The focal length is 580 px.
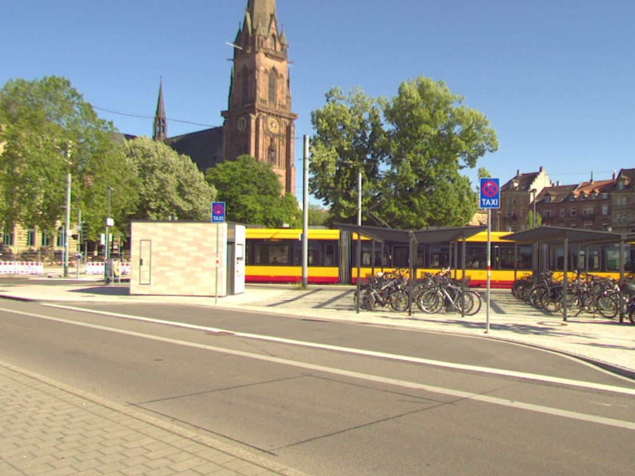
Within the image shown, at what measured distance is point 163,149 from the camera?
256ft

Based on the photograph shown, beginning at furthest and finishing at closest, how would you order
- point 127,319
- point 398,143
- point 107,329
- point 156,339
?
1. point 398,143
2. point 127,319
3. point 107,329
4. point 156,339

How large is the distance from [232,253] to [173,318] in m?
8.11

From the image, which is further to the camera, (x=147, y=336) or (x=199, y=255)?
(x=199, y=255)

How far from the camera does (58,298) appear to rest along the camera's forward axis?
888 inches

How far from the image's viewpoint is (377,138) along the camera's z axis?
215ft

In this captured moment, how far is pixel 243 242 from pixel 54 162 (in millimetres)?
46154

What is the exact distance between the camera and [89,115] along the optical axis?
66.9m

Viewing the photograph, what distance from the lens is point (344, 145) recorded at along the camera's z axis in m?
61.3

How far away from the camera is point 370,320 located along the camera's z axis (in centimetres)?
1454

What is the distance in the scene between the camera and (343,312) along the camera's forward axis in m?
17.4

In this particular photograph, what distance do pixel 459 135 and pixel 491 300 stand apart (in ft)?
142

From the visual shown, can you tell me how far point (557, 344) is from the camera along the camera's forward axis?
10.3 metres

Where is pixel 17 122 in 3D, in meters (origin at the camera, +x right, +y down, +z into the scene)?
(-32.69, -12.36, 66.00)

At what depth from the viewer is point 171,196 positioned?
73357 mm

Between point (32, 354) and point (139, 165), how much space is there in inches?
2747

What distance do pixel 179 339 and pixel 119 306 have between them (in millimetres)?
8854

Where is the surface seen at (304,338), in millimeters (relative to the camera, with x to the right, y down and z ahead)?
(-236, 1953, 11636)

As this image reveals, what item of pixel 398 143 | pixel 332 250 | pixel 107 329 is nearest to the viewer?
pixel 107 329

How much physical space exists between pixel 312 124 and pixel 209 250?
4437cm

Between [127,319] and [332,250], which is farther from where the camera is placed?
[332,250]

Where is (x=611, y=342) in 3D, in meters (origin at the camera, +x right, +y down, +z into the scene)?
(5.85, 2.03, 11.08)

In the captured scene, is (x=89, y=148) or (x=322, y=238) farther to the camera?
(x=89, y=148)
